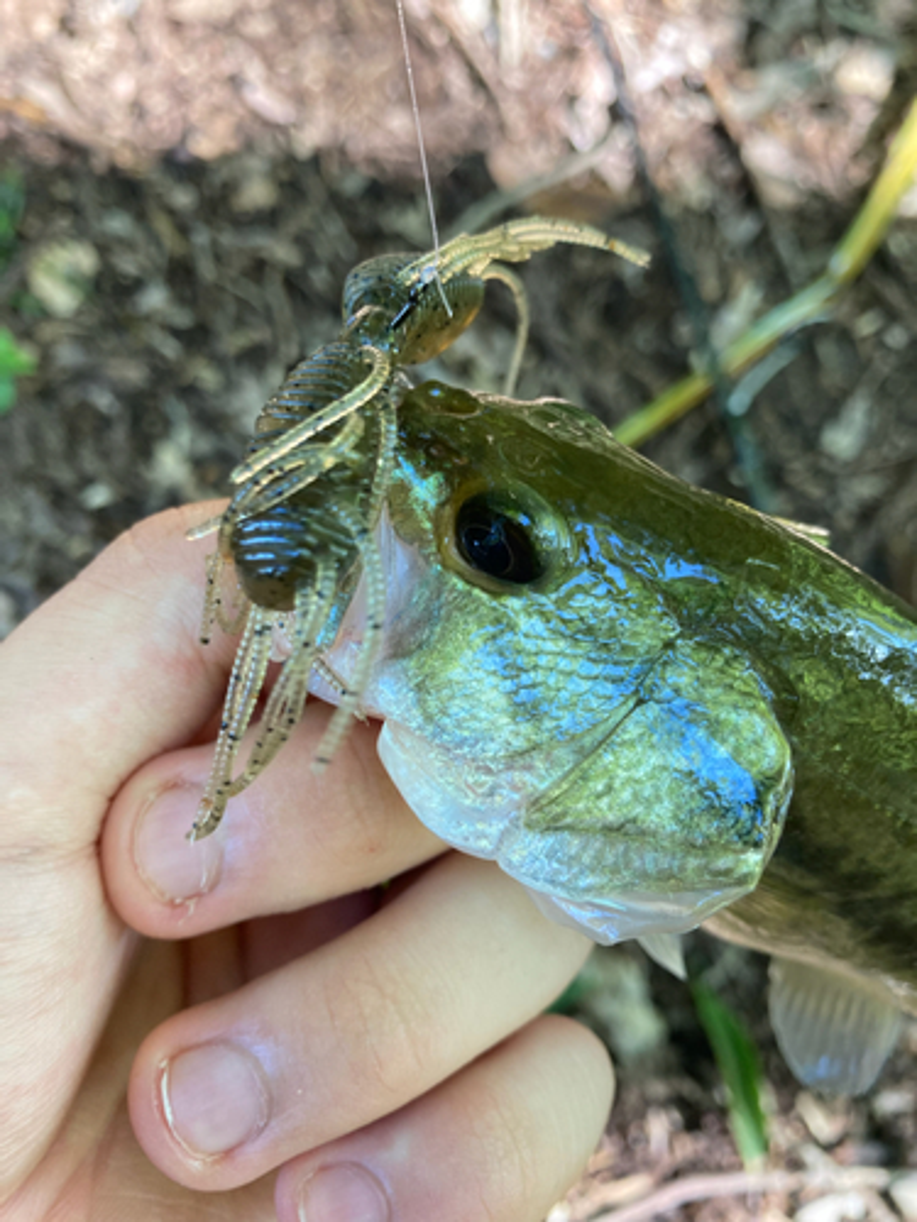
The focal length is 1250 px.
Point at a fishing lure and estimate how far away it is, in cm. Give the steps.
Position in the image: (338, 482)
Endpoints: (191, 834), (456, 238)
Size in the image = sqrt((456 - 191)**2 + (834 - 238)**2) = 652 px
Physical size ~ 6.9 cm
Depth = focal length * physical size / size in the image = 1250 * 6.9 / 652 = 13.2 cm
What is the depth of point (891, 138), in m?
0.356
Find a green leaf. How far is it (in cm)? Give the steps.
Position in the image: (734, 1071)
Endpoints: (700, 981), (761, 1162)
Size in the image = sqrt((761 - 700)**2 + (1162 - 981)**2) = 191 px
Physical size ~ 4.9 cm
Depth = focal length * physical size / size in the image = 1250 * 4.9 / 191 = 32.1 cm
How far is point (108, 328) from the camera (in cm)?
30.9
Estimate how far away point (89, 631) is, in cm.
17.2
